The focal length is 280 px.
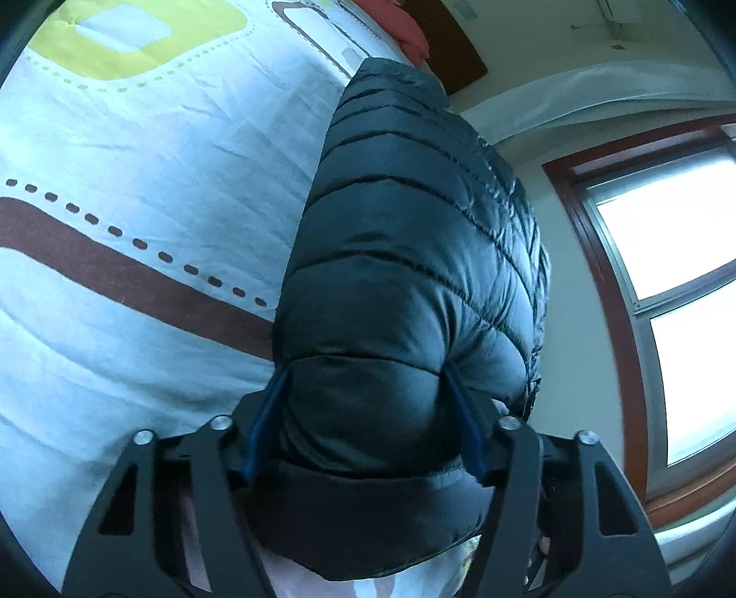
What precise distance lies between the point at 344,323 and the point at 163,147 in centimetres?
12.5

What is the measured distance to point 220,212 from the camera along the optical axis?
124mm

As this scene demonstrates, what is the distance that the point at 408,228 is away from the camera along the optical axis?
11.4 cm

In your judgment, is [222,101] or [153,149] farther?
[222,101]

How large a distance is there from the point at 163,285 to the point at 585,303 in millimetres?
871

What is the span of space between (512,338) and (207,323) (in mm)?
148

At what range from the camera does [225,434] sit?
69 millimetres

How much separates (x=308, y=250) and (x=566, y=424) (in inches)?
30.25

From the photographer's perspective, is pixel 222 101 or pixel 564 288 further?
pixel 564 288

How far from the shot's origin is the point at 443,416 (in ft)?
0.333

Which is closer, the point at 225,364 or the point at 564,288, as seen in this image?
the point at 225,364

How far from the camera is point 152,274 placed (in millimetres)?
89

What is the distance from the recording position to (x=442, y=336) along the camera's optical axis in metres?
0.110

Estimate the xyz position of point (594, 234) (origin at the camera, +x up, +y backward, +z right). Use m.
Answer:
(0.202, -0.656, 0.703)

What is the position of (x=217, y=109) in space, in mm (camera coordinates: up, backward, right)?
(118, -129, -92)

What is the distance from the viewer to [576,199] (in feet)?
2.366

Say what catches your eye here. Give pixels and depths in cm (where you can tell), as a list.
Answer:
- red pillow (405,27)
- bed sheet (137,161)
- dark quilted puffer jacket (409,257): 10.9 cm
- window (680,275)

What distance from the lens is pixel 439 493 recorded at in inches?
3.58
